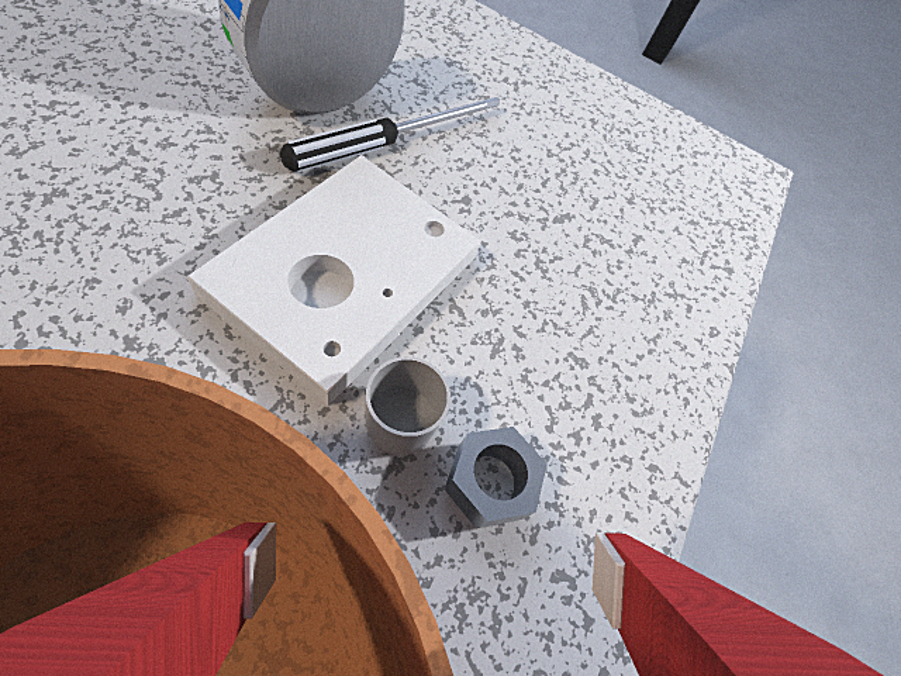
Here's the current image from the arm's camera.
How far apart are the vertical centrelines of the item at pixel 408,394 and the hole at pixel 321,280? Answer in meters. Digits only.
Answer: 0.066
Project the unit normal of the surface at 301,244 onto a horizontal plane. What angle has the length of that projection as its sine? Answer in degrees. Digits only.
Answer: 0
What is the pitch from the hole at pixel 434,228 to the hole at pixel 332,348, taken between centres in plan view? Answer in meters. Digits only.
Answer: 0.078
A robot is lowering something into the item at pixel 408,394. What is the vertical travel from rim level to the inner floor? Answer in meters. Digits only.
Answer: 0.024
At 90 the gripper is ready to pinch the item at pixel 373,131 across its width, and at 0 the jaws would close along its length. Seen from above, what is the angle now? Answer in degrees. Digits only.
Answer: 35
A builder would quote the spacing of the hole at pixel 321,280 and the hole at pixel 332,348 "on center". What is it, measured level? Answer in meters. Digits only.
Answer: 0.032
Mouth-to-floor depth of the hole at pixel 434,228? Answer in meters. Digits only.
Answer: 0.004
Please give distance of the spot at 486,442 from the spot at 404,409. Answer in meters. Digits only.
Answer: 0.037
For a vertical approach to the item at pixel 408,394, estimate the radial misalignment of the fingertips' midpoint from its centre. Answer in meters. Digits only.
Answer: 0.058
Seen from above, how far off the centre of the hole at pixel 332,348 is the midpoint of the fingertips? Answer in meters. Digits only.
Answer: 0.086
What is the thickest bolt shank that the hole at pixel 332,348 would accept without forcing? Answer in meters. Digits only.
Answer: 0.007
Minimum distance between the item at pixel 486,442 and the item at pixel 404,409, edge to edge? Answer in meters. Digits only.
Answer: 0.011
